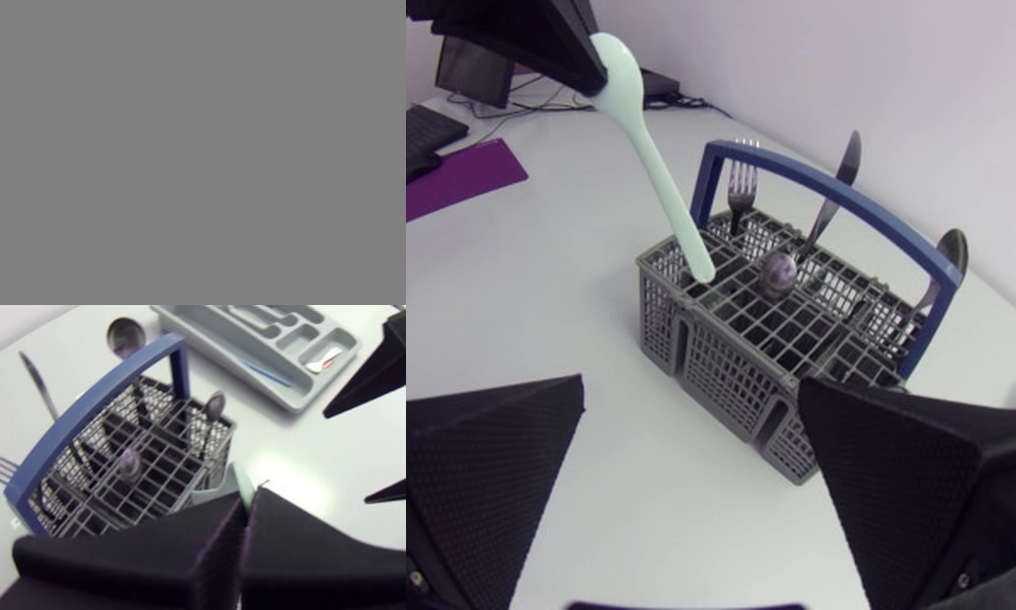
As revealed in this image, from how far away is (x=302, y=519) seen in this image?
0.072 m

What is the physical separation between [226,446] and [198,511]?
0.261 meters

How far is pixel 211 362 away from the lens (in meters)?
0.571

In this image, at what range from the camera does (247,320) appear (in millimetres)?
617

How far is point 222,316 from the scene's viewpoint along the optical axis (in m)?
0.572

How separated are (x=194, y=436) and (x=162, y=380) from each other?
0.239m

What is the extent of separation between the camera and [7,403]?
1.635 feet

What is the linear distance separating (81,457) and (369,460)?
412 millimetres

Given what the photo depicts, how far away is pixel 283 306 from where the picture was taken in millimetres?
663

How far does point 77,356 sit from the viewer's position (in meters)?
0.566

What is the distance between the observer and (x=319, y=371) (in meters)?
0.562

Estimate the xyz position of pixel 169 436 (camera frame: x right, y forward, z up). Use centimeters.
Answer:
(-3.5, 33.2, 2.1)

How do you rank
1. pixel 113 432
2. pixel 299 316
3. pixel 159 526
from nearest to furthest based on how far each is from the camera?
pixel 159 526, pixel 113 432, pixel 299 316

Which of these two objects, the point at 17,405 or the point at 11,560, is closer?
the point at 11,560

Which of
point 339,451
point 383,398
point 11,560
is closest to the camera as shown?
point 11,560

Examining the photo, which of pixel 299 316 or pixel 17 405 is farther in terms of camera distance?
pixel 299 316

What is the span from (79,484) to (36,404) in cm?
28.5

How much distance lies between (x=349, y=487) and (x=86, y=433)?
0.360m

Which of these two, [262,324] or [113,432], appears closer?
[113,432]

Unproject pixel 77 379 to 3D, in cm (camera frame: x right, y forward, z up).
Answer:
(-22.7, 53.5, 13.0)

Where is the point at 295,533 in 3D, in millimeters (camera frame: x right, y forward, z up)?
(18, 62, -16)

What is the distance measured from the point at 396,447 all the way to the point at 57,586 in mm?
556

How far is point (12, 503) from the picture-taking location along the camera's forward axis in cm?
18.9
